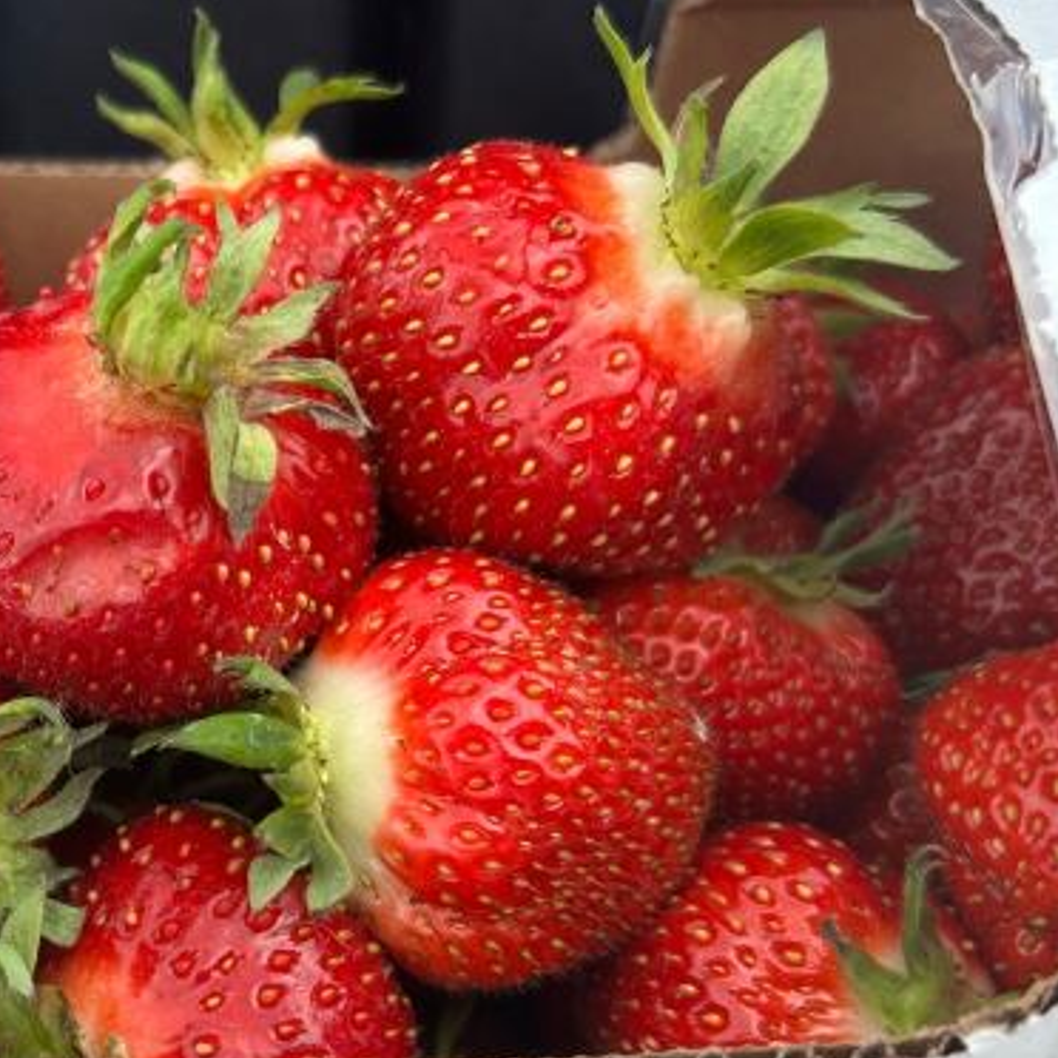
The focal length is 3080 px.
- What depth would a depth sensor at the camera report for the strawberry at pixel 607,328?
(A) 1098 mm
(B) 541 mm
(C) 131 mm
(D) 266 mm
- (D)
- in the picture how much farther away point 669,641 is than point 1022,132
(A) 70 mm
(B) 38 mm
(C) 129 mm
(D) 238 mm
- (B)
- What's the z-distance of the strawberry calyx at pixel 743,174 from the camera?
(A) 515 mm
(B) 264 mm
- (B)
- How far does point 274,951 lie from the point of view of this shot?
(A) 64 mm
(B) 262 mm
(C) 129 mm
- (B)
- So how far away from us is point 197,408 in this picture?
(A) 1139 mm
(B) 542 mm
(C) 258 mm
- (C)
- If you stretched a string from the strawberry calyx at pixel 743,174 straight to the strawberry at pixel 607,328, how long would it be in millimetres?
- 17 mm.
- Estimate the distance that separates point 197,408 and point 1022,132.
(A) 174 mm
(B) 70 mm
(C) 111 mm
(D) 44 mm
- (B)
